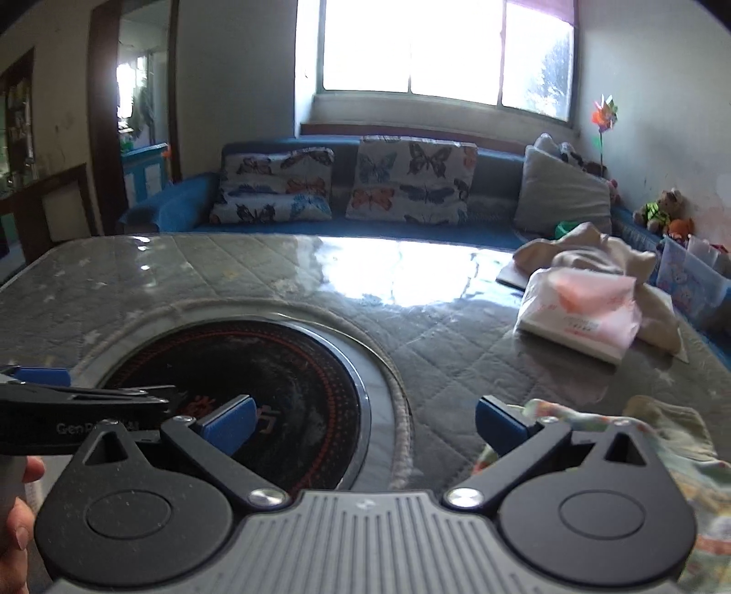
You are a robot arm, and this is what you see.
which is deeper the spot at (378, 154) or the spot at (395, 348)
spot at (378, 154)

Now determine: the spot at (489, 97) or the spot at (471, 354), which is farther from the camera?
spot at (489, 97)

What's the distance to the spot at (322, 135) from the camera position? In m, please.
1.78

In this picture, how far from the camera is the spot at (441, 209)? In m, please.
1.60

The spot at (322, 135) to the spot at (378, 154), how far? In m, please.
0.45

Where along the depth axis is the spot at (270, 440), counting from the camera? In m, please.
0.21

